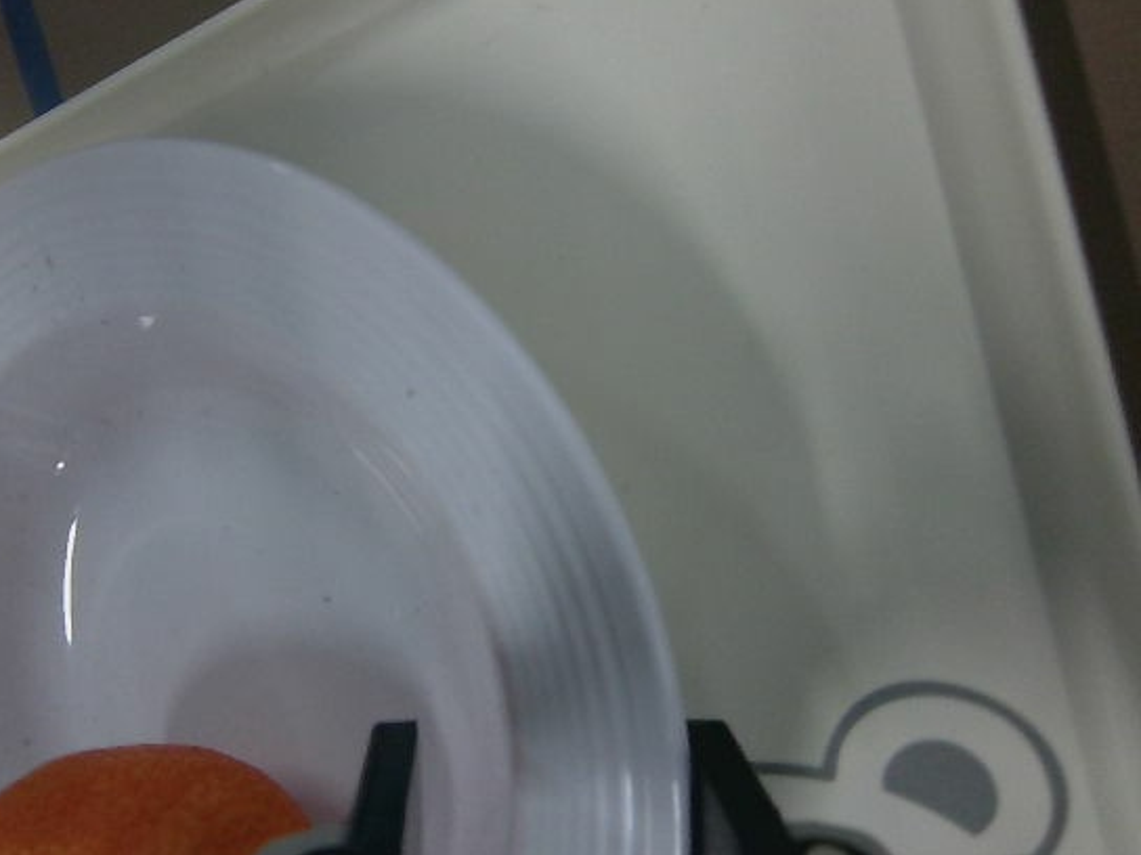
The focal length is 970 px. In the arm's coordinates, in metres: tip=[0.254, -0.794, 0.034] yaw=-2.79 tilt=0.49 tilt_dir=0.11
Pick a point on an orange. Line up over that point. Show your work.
Orange: at (95, 820)
Where the gripper would land: (564, 767)
Error right in the image ≈ -0.072 m
Error up in the image ≈ -0.009 m
Image right, in the arm's axes = (cos(yaw), sin(yaw)) = (cos(-2.79), sin(-2.79)) = (-0.939, -0.344)
Image up, in the arm's axes = (-sin(yaw), cos(yaw)) = (0.344, -0.939)
Move = error right × image right + error up × image up = -0.072 × (-0.939, -0.344) + (-0.009) × (0.344, -0.939) = (0.065, 0.033) m
New position = tip + move = (0.254, -0.794) + (0.065, 0.033) = (0.319, -0.761) m
Distance to move = √(0.065² + 0.033²) = 0.073 m
Lined up before the move (within 0.02 m)? 0.073 ≥ 0.02, so no
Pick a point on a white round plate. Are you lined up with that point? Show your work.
White round plate: at (202, 470)
Where the gripper would land: (564, 767)
Error right in the image ≈ -0.092 m
Error up in the image ≈ 0.051 m
Image right, in the arm's axes = (cos(yaw), sin(yaw)) = (cos(-2.79), sin(-2.79)) = (-0.939, -0.344)
Image up, in the arm's axes = (-sin(yaw), cos(yaw)) = (0.344, -0.939)
Move = error right × image right + error up × image up = -0.092 × (-0.939, -0.344) + 0.051 × (0.344, -0.939) = (0.104, -0.016) m
New position = tip + move = (0.254, -0.794) + (0.104, -0.016) = (0.358, -0.810) m
Distance to move = √(0.104² + (-0.016)²) = 0.105 m
Lined up (within 0.02 m)? 0.105 ≥ 0.02, so no
